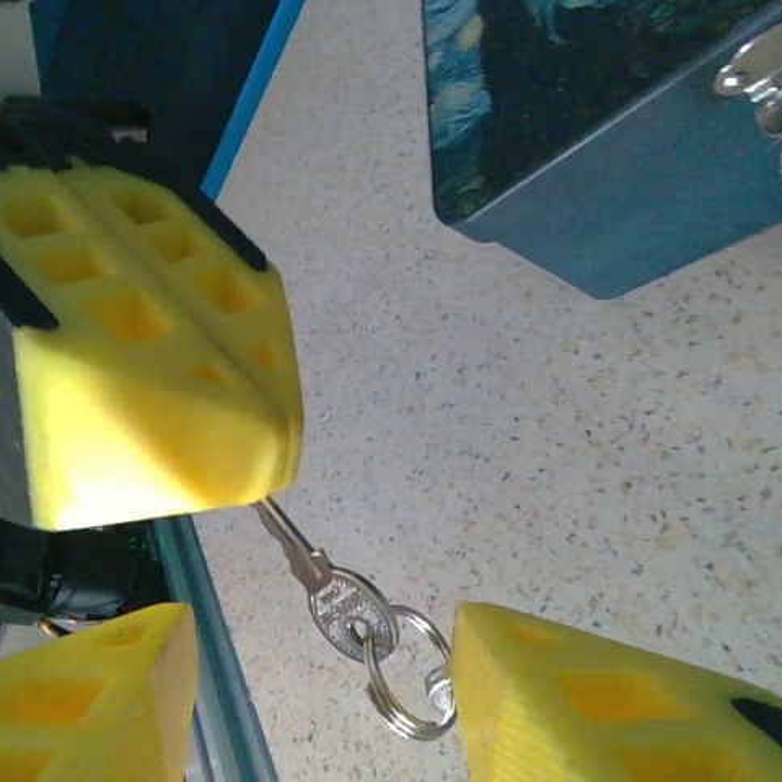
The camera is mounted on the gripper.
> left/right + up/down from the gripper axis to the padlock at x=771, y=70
You'd move 9.3 centimetres to the right and 7.5 centimetres up.
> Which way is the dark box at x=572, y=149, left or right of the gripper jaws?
Right, no doubt.
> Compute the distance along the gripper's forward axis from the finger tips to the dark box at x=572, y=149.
9.6 centimetres.
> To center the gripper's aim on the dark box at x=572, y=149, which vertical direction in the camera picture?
The gripper should go up.
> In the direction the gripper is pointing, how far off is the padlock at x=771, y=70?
It's 7.9 centimetres.
